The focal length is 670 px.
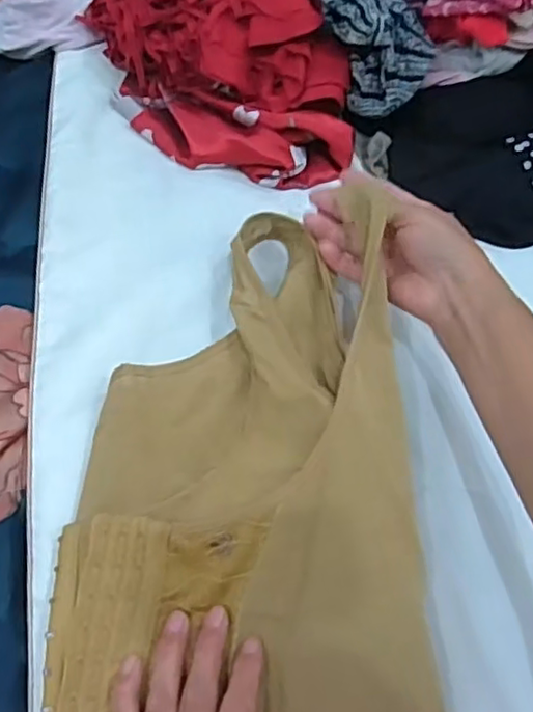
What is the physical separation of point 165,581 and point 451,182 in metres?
0.387

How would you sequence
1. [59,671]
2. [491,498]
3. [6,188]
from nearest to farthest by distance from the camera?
1. [59,671]
2. [491,498]
3. [6,188]

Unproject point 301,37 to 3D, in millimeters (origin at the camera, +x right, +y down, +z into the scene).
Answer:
(31, -280, 565)

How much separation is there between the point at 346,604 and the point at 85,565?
14.7 cm

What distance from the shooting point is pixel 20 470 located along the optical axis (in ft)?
1.467

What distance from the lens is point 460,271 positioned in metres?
0.422

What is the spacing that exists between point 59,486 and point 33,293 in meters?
0.158

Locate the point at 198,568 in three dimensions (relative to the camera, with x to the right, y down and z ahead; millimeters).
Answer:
(-41, 124, 405)

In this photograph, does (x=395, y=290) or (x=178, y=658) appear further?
(x=395, y=290)

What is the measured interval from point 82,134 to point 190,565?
39.0cm

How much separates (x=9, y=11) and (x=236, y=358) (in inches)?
18.44

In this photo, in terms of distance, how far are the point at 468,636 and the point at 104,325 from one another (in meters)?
0.309

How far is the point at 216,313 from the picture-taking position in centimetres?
51.0

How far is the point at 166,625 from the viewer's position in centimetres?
39.8

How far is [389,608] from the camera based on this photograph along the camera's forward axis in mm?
383

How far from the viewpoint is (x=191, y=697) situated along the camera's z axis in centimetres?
37.0

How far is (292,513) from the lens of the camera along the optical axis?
410 millimetres

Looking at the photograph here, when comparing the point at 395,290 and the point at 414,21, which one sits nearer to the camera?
the point at 395,290

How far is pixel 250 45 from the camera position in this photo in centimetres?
57.3

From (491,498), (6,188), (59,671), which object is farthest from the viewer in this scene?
(6,188)

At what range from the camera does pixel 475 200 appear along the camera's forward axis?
56.0 cm

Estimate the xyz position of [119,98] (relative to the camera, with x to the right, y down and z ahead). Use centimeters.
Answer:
(-14.1, -24.8, 61.5)

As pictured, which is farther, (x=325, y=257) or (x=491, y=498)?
(x=325, y=257)
